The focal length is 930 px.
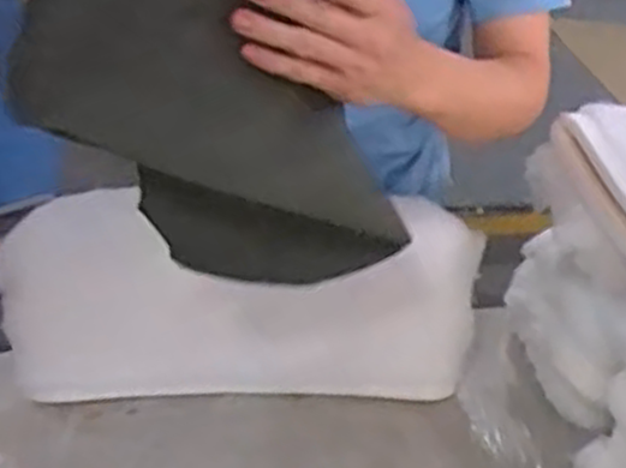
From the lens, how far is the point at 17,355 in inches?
39.58

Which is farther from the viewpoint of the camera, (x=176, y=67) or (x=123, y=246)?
(x=123, y=246)

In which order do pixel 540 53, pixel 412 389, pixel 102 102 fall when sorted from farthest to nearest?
1. pixel 412 389
2. pixel 540 53
3. pixel 102 102

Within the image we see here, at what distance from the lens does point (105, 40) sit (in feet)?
1.921

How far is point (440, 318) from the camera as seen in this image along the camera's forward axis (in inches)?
38.58

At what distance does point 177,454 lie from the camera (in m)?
0.948

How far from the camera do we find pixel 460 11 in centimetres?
95.1

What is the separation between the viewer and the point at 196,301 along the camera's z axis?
97.1 cm

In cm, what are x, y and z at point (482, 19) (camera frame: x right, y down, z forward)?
(17.7, -22.4, 96.1)

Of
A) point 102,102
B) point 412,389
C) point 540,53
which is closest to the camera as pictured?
point 102,102

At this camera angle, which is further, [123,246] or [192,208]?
[123,246]

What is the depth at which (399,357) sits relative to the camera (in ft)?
3.286

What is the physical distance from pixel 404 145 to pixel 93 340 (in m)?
0.383

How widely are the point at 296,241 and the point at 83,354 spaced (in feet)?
1.134

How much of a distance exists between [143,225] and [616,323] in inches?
17.89

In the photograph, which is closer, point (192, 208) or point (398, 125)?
point (192, 208)

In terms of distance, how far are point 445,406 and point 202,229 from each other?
420mm

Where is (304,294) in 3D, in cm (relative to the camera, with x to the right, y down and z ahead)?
(-0.8, 6.2, 96.6)

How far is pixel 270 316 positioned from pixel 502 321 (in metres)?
0.329

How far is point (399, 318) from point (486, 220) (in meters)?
1.985

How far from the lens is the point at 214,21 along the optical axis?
2.045 ft

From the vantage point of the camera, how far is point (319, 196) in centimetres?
73.9

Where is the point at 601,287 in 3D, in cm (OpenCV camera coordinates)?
(27.3, 5.1, 86.5)
